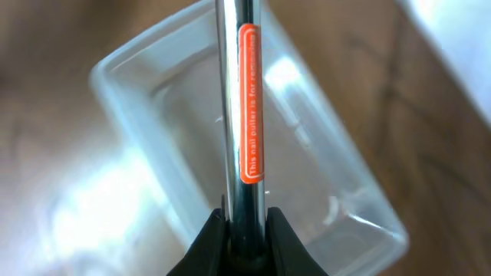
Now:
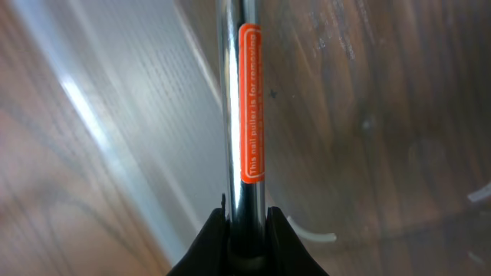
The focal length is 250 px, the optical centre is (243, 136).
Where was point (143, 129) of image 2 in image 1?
[154, 210]
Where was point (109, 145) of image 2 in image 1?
[133, 221]
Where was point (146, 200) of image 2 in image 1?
[153, 254]
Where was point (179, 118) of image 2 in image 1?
[174, 201]
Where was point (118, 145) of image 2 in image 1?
[138, 221]
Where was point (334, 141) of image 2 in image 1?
hidden
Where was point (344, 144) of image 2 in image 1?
hidden
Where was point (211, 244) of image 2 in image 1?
on the gripper
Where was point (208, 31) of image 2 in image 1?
[189, 158]
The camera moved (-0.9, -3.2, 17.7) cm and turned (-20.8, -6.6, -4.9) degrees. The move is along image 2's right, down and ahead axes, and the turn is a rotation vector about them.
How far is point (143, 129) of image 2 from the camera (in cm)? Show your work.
Match in image 1: (154, 210)
Lens distortion: small
Without the rotation = (154, 210) rotated by (20.8, 6.6, 4.9) degrees = (186, 110)
Parallax in x = 186 − 143 = 43 px
Pixels from centre = 186 − 243 = -57 px
Depth = (focal length × move right − pixels from centre × move ahead) / parallax = (250 × (-0.9) − (-57) × 17.7) / 43 = (-225 − (-1008.9)) / 43 = 783.9 / 43 = 18.2 cm
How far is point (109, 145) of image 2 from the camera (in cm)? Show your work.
Match in image 1: (133, 221)
Lens distortion: small
Without the rotation = (133, 221) rotated by (20.8, 6.6, 4.9) degrees = (168, 118)
Parallax in x = 168 − 109 = 59 px
Pixels from centre = 168 − 243 = -75 px
Depth = (focal length × move right − pixels from centre × move ahead) / parallax = (250 × (-0.9) − (-75) × 17.7) / 59 = (-225 − (-1327.5)) / 59 = 1102.5 / 59 = 18.7 cm
